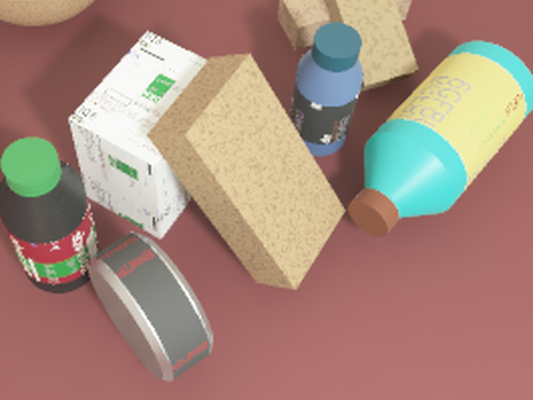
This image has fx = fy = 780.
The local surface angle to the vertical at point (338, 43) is 90°.
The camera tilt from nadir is 31°.
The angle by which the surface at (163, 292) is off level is 18°.
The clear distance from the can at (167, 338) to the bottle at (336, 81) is 14.7 cm.
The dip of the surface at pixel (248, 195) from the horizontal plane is 52°.
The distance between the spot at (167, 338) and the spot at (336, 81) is 19.9 cm.
